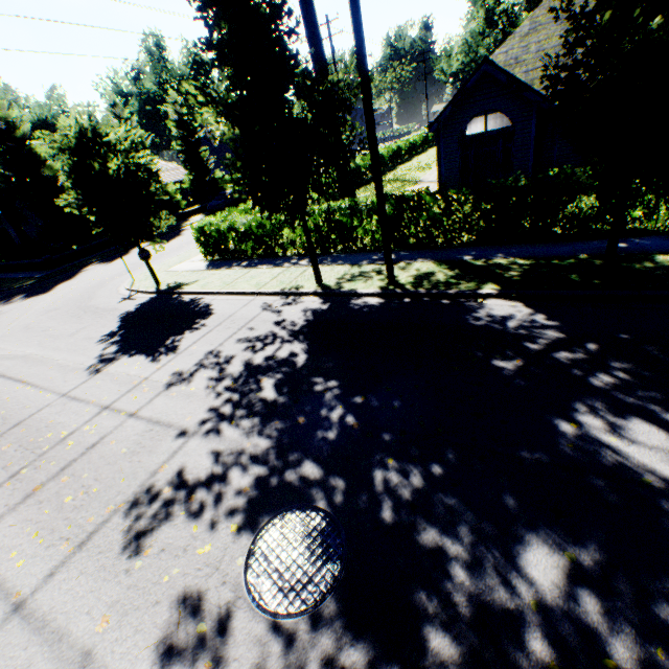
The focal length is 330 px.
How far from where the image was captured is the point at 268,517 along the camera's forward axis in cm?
413

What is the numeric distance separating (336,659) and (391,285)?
761cm

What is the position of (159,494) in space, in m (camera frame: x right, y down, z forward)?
(-2.51, 2.30, 4.79)

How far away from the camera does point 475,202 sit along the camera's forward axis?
10430 millimetres

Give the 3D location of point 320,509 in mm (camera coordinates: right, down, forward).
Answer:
(-172, 2135, 4078)

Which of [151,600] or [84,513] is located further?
[84,513]

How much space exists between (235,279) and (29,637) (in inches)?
411

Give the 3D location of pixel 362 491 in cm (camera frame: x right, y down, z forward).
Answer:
(34, 196, 416)

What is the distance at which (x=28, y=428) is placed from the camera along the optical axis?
700cm

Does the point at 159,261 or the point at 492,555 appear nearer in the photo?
the point at 492,555

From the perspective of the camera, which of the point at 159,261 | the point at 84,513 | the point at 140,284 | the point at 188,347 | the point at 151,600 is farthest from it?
the point at 159,261

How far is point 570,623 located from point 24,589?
19.1ft

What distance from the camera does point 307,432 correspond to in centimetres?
523

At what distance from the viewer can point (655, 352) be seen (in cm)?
515

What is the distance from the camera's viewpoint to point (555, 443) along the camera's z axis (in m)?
4.18

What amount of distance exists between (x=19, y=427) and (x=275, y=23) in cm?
1000

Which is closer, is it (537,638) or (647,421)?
(537,638)

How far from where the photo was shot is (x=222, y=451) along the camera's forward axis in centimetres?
527

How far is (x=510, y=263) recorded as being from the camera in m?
8.70

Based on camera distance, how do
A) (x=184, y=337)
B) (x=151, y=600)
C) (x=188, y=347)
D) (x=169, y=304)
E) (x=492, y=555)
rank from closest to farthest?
(x=492, y=555)
(x=151, y=600)
(x=188, y=347)
(x=184, y=337)
(x=169, y=304)

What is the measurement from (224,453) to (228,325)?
4.81 m

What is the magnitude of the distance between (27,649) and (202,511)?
1937mm

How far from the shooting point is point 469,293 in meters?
7.83
